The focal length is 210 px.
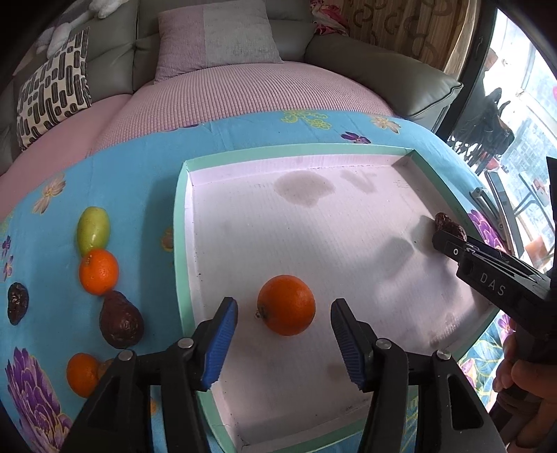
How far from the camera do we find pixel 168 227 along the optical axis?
168 millimetres

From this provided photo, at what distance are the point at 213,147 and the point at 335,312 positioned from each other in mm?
225

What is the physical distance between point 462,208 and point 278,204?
0.717 feet

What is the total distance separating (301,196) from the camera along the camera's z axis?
0.20 metres

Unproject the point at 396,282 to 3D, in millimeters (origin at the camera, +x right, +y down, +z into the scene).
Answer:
(94, 31, 158)

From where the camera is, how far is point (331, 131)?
0.28 metres

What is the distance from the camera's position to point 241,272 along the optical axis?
15.1 cm

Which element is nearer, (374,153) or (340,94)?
(374,153)

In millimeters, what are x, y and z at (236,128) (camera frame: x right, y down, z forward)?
(-62, -160, 255)

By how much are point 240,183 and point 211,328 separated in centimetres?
14.8

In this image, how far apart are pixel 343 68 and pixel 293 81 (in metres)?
0.31

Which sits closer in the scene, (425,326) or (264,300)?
(264,300)

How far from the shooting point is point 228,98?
12.62 inches

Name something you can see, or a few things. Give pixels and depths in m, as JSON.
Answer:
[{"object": "tray", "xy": [181, 222], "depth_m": 0.140}, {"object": "cloth", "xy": [132, 167], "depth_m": 0.202}]

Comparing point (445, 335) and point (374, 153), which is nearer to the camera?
point (445, 335)

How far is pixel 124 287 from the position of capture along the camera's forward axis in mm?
135

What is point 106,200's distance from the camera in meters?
0.17

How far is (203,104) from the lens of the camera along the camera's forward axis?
0.31m
